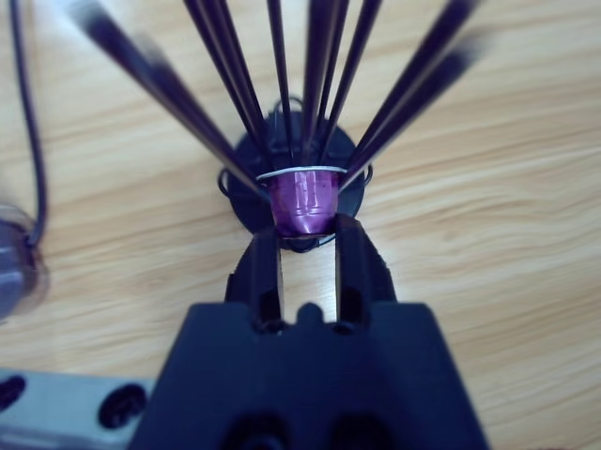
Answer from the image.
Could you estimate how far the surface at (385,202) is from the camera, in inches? 9.2 in from the camera.
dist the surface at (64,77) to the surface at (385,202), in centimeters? Straight line: 28.2 cm.
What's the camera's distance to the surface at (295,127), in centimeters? That's 21.5 cm.
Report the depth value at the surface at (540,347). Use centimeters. Its depth is about 24.2 cm.
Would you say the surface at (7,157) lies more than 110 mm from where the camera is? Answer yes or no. Yes
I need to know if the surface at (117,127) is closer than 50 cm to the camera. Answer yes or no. Yes
